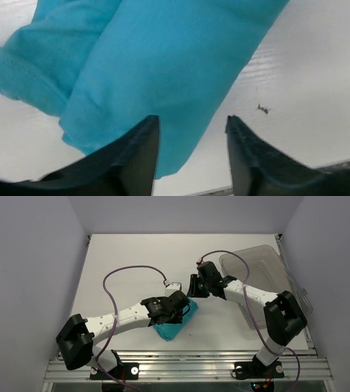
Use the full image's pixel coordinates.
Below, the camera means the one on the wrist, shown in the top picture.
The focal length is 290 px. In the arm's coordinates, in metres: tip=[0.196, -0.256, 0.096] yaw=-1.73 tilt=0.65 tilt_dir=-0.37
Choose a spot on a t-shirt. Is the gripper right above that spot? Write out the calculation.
T-shirt: at (188, 18)
Going straight down, the gripper lands at: (184, 94)
Offset right in the picture ≈ 0.003 m
Offset up in the picture ≈ 0.050 m
Picture right, in the arm's axes = (cos(yaw), sin(yaw)) = (cos(-1.73), sin(-1.73)) = (-0.159, -0.987)
Picture up, in the arm's axes = (-sin(yaw), cos(yaw)) = (0.987, -0.159)
Move = offset right × picture right + offset up × picture up = 0.003 × (-0.159, -0.987) + 0.050 × (0.987, -0.159) = (0.049, -0.011) m
Goal = tip + move = (0.196, -0.256) + (0.049, -0.011) = (0.245, -0.267) m
Length of the move = √(0.049² + (-0.011)²) = 0.050 m
Lined up (within 0.02 m)? 0.050 ≥ 0.02, so no
